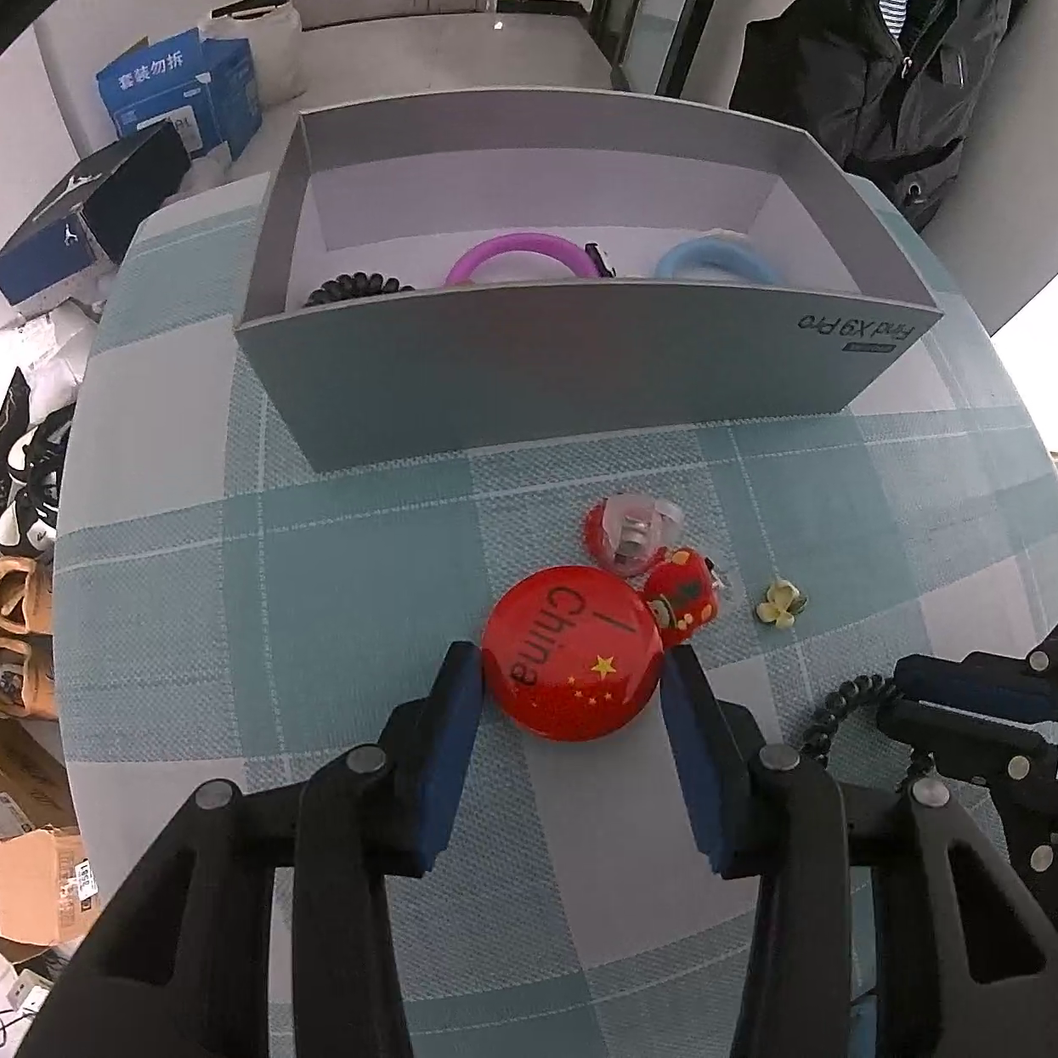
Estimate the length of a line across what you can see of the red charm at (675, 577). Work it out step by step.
Physical size ≈ 2.2 cm
Endpoints: (663, 549), (699, 629)
Apparent size = √((699 - 663)² + (629 - 549)²) = 88 px
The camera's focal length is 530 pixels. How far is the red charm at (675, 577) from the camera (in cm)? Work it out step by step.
Depth = focal length × physical size / apparent size = 530 × 2.2 / 88 = 13.2 cm
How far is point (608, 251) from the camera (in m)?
0.176
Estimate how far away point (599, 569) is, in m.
0.126
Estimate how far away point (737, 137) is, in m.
0.144
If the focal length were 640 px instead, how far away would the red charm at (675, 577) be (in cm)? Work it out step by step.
Depth = focal length × physical size / apparent size = 640 × 2.2 / 88 = 16.0 cm
